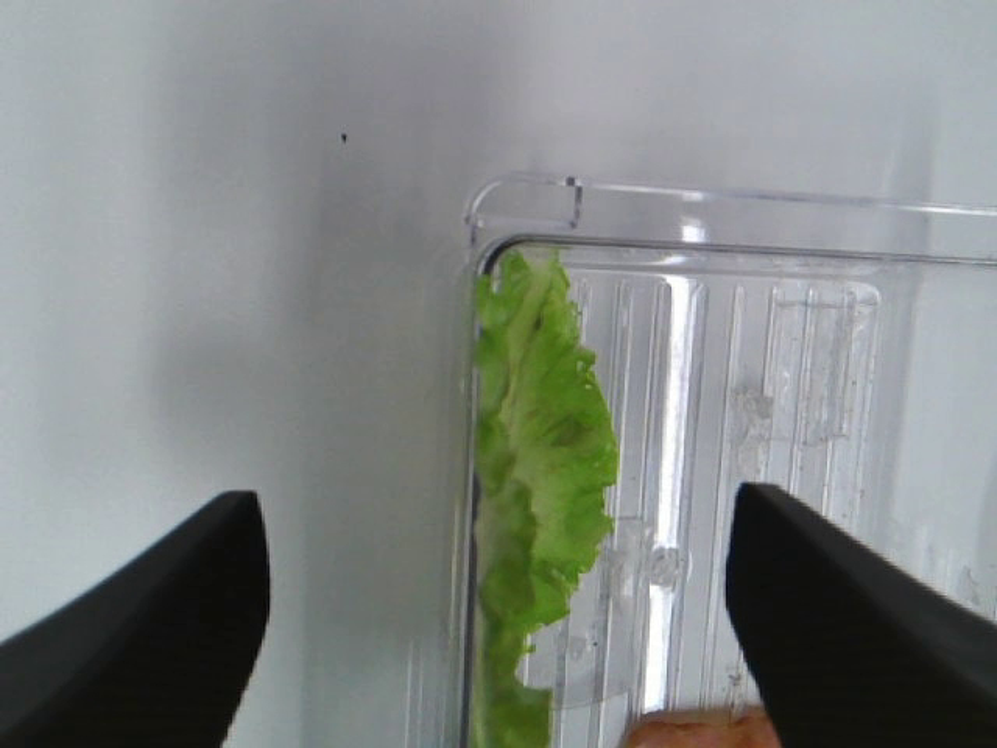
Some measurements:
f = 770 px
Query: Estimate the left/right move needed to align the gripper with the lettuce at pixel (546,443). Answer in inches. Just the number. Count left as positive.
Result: -0.5
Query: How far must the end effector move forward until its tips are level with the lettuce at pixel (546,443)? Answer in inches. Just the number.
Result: 2.4
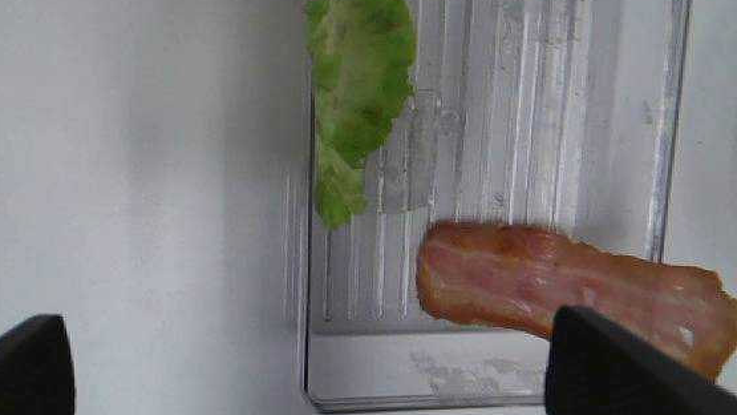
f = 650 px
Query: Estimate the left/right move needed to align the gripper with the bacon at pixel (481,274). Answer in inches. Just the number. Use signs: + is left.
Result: -3.0
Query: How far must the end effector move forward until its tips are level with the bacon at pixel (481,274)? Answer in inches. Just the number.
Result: 5.9
